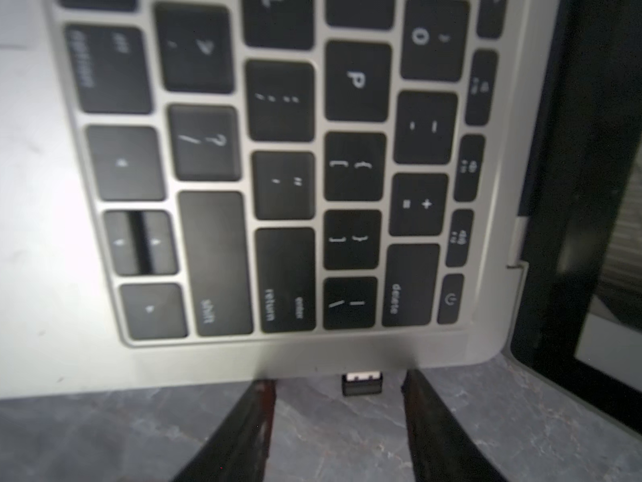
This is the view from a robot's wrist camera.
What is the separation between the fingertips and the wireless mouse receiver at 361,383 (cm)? 0.8 centimeters
